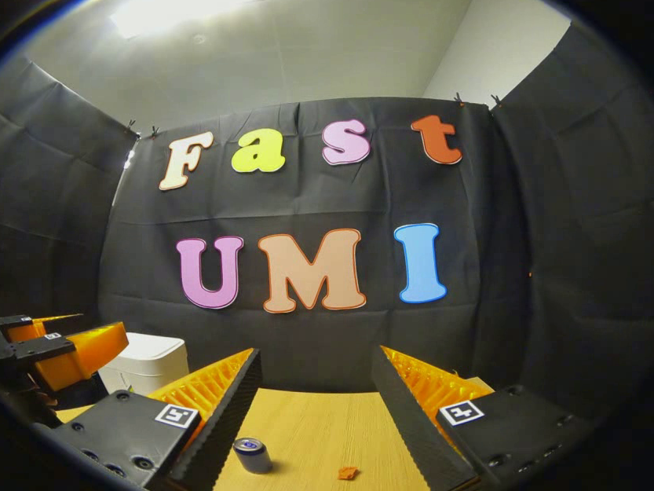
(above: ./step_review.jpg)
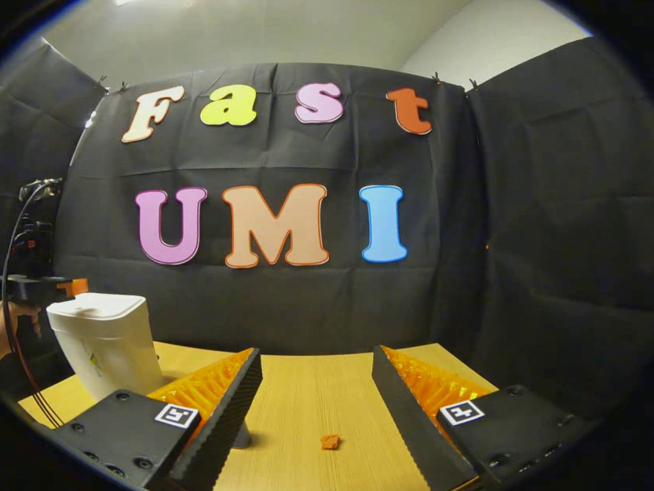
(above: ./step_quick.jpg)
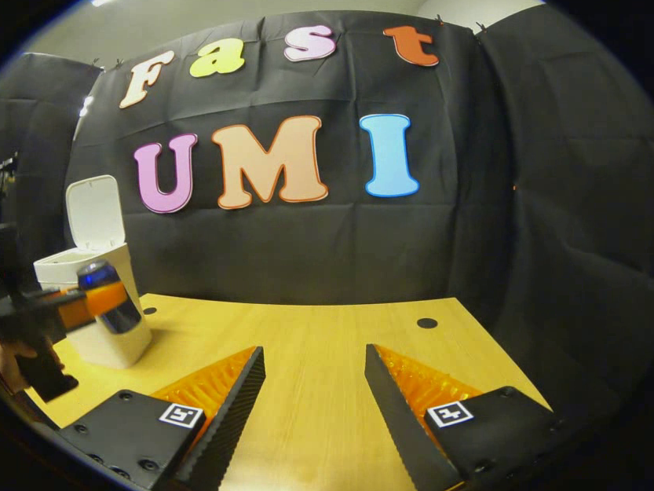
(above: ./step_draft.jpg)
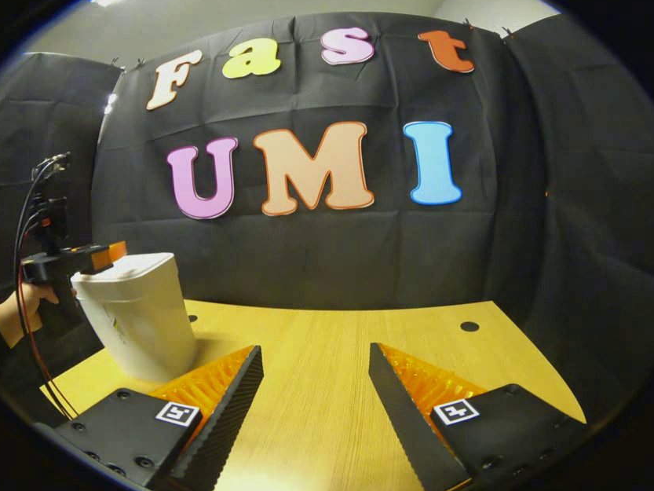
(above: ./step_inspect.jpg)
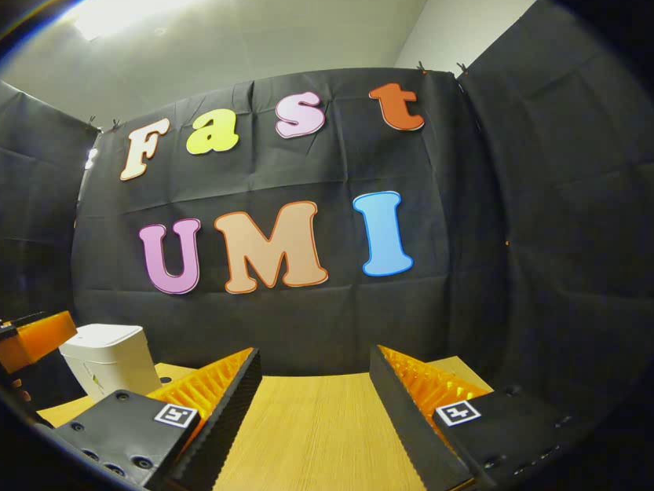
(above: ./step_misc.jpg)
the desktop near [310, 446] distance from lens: 0.392 m.
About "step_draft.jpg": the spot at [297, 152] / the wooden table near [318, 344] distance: 0.612 m.
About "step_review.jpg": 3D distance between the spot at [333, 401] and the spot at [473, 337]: 0.544 m.
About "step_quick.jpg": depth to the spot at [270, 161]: 0.851 m.
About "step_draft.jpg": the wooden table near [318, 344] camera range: 0.564 m.
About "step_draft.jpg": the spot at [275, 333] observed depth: 0.619 m.
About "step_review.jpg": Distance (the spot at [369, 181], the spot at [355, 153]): 0.157 m.
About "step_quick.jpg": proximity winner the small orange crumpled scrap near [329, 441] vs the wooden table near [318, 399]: The small orange crumpled scrap.
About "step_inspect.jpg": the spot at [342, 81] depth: 0.693 m.
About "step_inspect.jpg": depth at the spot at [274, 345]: 0.615 m.
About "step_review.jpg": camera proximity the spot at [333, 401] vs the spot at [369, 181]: The spot at [333, 401].
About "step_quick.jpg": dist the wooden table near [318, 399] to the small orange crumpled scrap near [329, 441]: 0.193 m.
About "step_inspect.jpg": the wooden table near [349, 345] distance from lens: 0.612 m.
